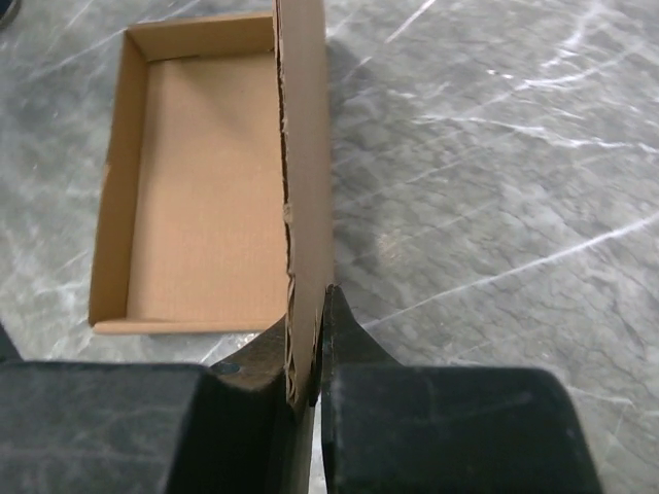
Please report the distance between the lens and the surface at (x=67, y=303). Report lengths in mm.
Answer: I'd say 276 mm.
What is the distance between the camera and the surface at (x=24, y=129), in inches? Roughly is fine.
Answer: I'd estimate 12 in.
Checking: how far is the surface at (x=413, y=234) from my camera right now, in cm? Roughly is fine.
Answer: The camera is 25 cm from the surface at (x=413, y=234).
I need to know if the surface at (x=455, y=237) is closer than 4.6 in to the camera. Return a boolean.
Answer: False
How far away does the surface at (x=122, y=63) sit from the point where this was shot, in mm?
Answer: It's roughly 274 mm from the lens.
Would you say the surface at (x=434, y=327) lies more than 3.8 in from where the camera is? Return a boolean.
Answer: True
